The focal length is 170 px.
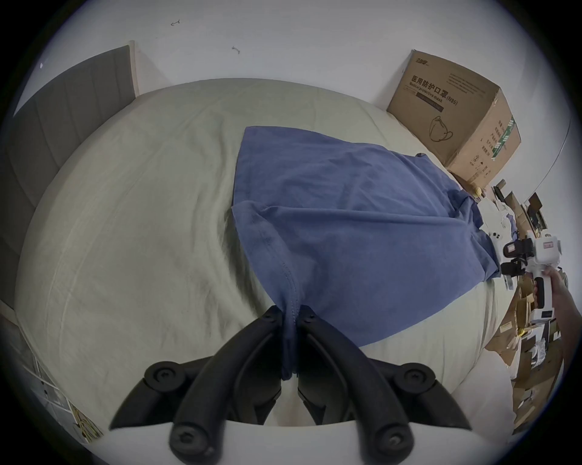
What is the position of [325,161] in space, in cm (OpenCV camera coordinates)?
(5.3, -11.3, 25.2)

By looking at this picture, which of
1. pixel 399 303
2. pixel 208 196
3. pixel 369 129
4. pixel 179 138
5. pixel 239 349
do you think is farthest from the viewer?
pixel 369 129

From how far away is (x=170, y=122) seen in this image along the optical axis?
0.911 feet

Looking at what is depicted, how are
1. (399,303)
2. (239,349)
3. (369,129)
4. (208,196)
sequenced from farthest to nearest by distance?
(369,129)
(208,196)
(399,303)
(239,349)

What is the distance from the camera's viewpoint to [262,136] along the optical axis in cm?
26.9

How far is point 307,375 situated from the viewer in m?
0.070

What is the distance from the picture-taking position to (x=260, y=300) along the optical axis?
0.457ft

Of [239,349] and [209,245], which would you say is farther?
[209,245]

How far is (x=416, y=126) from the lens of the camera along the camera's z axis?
0.621 metres

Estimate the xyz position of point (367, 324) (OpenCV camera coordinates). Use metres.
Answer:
(0.074, 0.089, 0.142)

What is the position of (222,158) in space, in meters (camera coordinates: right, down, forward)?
(-0.102, -0.110, 0.225)

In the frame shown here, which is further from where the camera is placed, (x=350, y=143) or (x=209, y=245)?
(x=350, y=143)

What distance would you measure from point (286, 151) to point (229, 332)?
0.826 feet

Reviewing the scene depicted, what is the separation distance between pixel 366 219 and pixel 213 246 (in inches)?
6.94

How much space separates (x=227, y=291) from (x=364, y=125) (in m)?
0.560

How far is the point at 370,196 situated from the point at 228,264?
20.6 cm

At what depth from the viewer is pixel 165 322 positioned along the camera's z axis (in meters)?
0.111

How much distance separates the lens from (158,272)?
13.2cm

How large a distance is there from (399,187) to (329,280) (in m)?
0.223

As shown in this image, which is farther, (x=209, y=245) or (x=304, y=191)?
(x=304, y=191)

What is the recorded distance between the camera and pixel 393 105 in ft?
2.430

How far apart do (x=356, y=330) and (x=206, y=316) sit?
0.443 feet

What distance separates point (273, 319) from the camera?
85 mm
